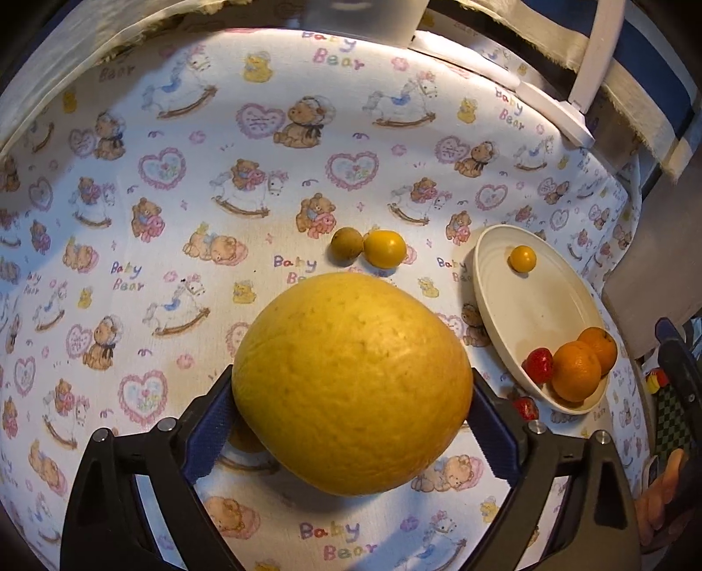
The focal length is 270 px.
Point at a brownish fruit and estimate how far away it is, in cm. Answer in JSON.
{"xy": [347, 246], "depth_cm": 18.1}
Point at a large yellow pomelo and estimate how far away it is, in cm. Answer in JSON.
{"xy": [351, 382], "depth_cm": 6.1}
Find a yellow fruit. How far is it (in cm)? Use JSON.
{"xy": [385, 249], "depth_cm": 18.3}
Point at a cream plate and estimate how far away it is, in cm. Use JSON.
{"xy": [527, 316], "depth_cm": 20.1}
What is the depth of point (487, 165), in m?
0.179
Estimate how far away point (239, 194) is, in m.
0.167
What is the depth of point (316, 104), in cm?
12.5
